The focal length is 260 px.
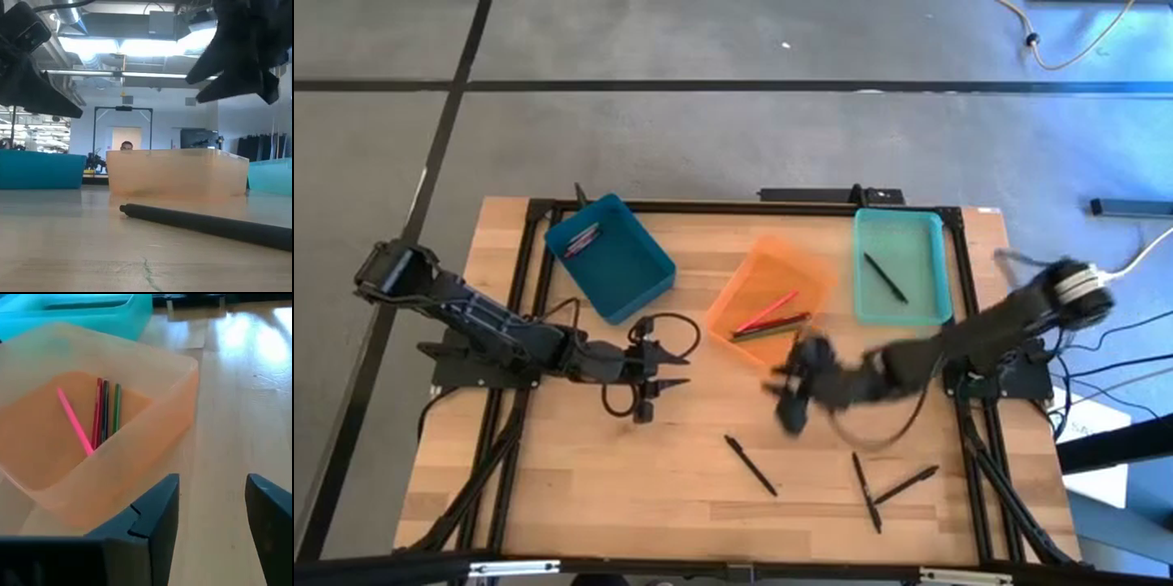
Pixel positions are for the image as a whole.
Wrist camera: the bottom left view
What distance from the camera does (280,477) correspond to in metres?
0.217

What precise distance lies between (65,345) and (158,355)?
0.180 meters

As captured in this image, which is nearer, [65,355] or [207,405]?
[207,405]

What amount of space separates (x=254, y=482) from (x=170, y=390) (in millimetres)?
149

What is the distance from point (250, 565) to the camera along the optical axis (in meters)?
0.175

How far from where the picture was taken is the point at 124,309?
396 mm

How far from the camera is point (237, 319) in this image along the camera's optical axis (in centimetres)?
45.8

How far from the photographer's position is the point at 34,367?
0.437 m

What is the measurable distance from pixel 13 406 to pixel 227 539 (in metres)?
0.326

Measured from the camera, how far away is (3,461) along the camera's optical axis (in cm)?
30.7

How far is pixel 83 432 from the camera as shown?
12.39 inches

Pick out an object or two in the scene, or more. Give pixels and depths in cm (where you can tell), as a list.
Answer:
- orange bin (171, 383)
- pink stick (74, 422): 32.6 cm

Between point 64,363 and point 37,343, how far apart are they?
46 mm

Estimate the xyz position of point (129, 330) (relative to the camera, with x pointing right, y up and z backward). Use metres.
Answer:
(-0.024, 0.171, -0.419)

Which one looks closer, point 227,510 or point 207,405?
point 227,510

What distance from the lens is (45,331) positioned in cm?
40.7

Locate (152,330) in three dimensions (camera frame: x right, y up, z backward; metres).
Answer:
(0.014, 0.201, -0.485)

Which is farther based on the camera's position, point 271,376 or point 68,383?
point 68,383
